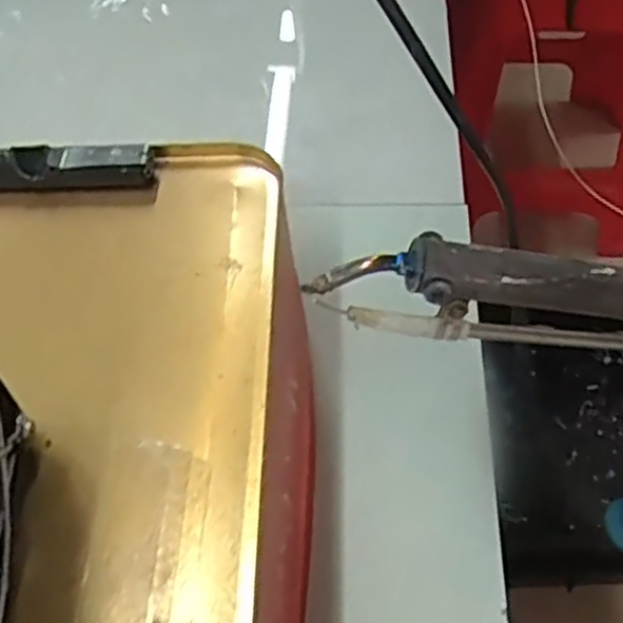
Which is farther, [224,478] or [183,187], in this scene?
[183,187]

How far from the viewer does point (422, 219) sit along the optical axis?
355mm

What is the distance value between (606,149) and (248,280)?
1344mm

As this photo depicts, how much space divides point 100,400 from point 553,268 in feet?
0.470

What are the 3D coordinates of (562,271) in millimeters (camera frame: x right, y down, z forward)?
(59, -9, 177)

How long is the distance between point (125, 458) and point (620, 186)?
1.299 m

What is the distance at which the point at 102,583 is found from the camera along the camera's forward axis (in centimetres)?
21.1

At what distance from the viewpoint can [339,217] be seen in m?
0.362

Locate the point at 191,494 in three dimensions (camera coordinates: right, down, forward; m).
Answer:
(-0.033, 0.050, 0.220)

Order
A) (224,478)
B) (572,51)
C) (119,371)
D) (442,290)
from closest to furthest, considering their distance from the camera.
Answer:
(442,290) < (224,478) < (119,371) < (572,51)

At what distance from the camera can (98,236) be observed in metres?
0.285

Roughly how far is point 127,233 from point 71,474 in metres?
0.093

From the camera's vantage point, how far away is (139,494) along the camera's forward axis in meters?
0.223

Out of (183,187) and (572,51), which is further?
(572,51)

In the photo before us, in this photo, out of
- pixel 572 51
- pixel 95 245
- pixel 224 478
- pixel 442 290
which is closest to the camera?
pixel 442 290

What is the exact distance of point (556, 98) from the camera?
1482 mm

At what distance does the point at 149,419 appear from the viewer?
0.236m

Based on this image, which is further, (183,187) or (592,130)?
(592,130)

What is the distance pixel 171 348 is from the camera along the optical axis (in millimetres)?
253

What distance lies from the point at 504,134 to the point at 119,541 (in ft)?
3.708

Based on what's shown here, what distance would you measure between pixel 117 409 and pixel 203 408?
2.7cm

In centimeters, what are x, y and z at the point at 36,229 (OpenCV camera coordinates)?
(-9.9, -3.0, 28.7)

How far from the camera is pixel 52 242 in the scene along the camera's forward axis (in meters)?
0.285
